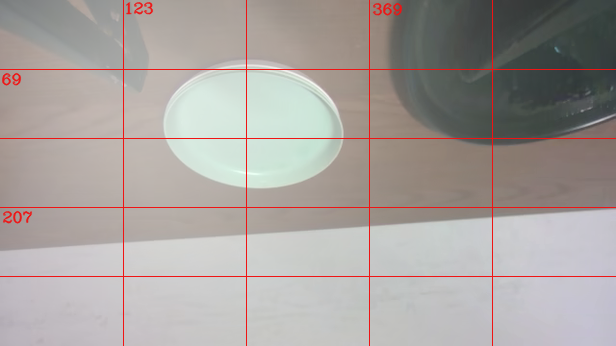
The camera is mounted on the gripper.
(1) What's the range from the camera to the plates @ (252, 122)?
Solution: 342 mm
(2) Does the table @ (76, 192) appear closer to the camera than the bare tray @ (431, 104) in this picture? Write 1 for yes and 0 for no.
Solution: 0
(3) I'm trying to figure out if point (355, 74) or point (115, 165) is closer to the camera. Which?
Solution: Point (355, 74)
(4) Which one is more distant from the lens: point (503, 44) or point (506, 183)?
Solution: Point (506, 183)
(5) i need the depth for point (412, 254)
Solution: 586 mm
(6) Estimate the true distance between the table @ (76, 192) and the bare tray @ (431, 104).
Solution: 479 mm
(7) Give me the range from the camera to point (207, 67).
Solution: 284 mm
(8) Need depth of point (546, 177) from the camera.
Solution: 519 mm
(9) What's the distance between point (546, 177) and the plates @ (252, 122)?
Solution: 495 mm
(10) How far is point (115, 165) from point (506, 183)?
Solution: 592 mm
